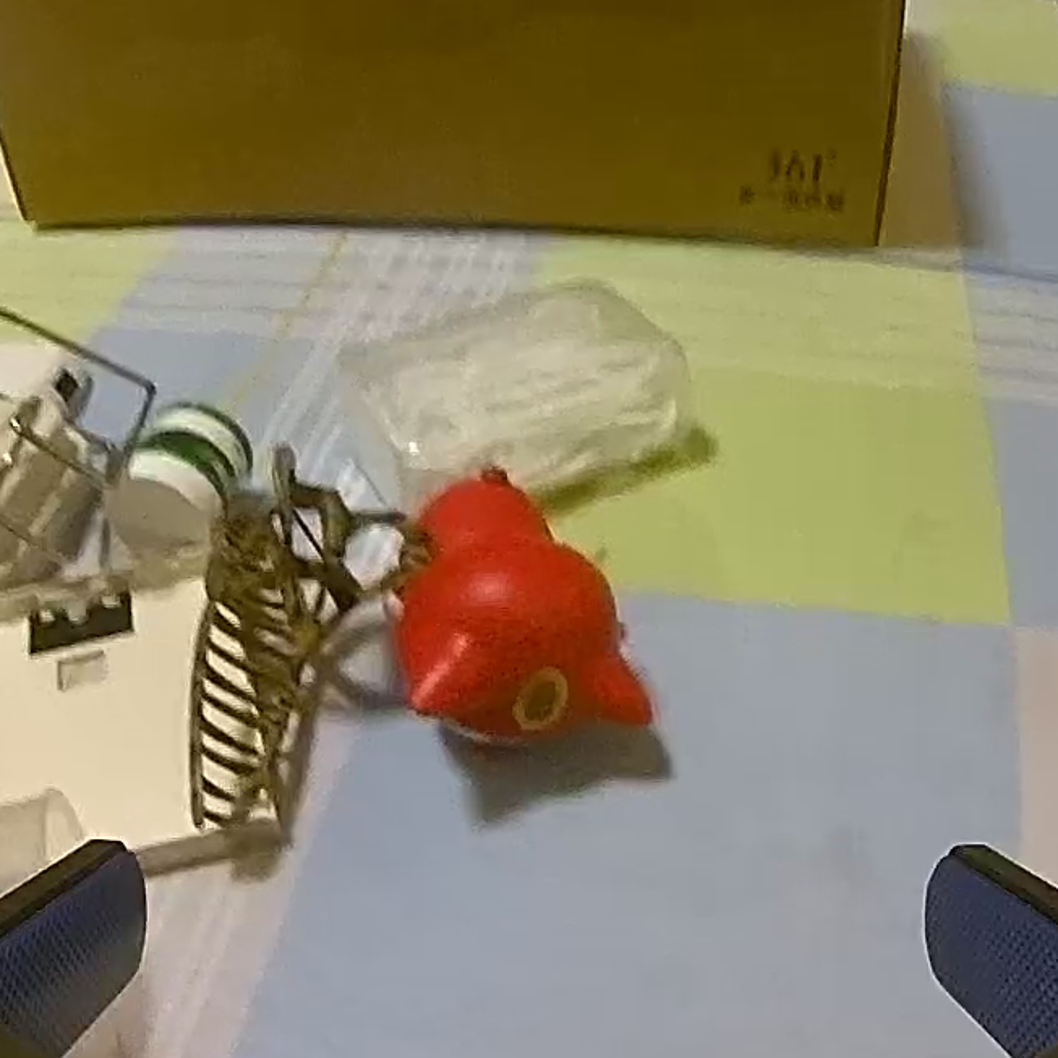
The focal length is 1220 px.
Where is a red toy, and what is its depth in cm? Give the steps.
Location: (506, 631)
Edge pixels: (397, 658), (606, 583)
Apparent span = sqrt((606 - 397)^2 + (658 - 583)^2) = 222 px
Real span ≈ 4.5 cm
Distance from the camera = focal length * real span / apparent span = 1220 * 4.5 / 222 = 24.7 cm
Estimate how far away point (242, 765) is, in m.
0.246
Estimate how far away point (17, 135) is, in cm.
42.1
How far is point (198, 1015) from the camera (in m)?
0.219
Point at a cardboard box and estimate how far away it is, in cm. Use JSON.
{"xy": [614, 8], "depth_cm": 35.6}
